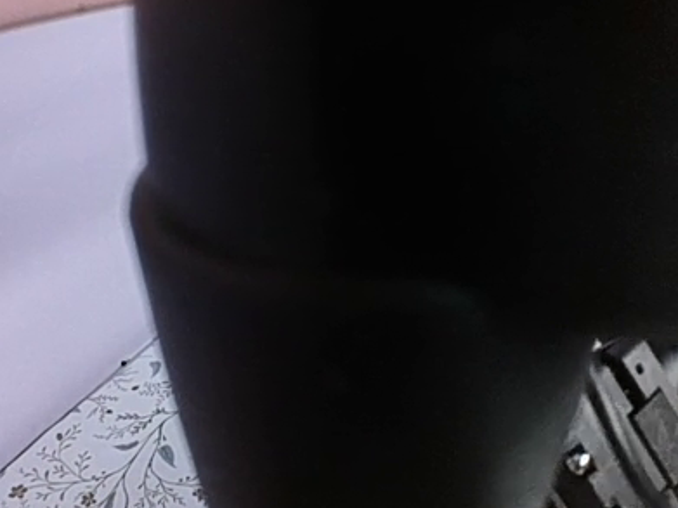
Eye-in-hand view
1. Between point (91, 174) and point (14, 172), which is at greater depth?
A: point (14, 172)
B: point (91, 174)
B
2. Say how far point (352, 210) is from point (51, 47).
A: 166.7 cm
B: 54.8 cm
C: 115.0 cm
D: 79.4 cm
B
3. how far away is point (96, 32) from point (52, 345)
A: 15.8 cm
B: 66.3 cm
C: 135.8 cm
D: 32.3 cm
D
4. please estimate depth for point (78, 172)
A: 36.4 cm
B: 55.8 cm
B
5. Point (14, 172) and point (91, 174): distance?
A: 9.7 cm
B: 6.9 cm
A
